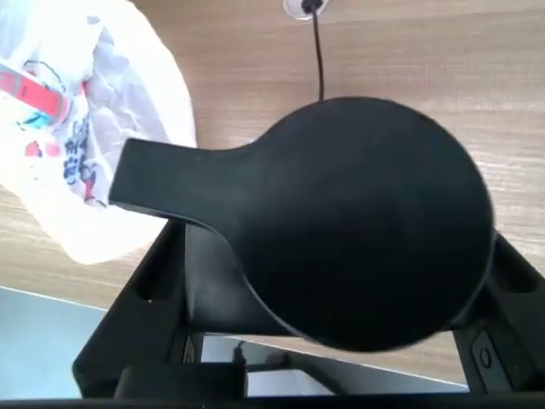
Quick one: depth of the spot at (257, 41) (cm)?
47.6 cm
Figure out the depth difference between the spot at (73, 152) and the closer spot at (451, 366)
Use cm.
19.7 cm
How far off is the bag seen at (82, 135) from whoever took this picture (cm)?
52.3 cm
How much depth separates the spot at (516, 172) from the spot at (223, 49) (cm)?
13.8 cm
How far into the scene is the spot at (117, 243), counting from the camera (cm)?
38.6 cm
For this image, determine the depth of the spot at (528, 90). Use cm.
36.4 cm
